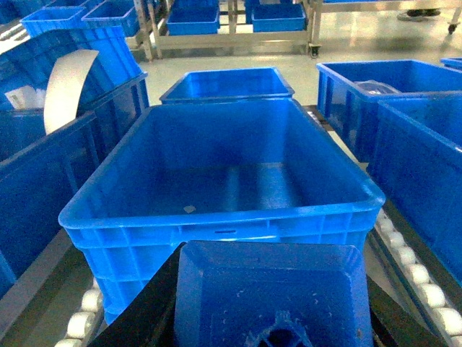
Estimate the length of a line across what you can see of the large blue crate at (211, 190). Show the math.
True size ≈ 33.0 cm
Edges: (67, 230), (344, 154)
Apparent size = sqrt((344 - 67)^2 + (230 - 154)^2) = 287 px
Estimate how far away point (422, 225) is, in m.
0.47
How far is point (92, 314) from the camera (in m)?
0.39
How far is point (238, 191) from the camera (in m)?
0.62
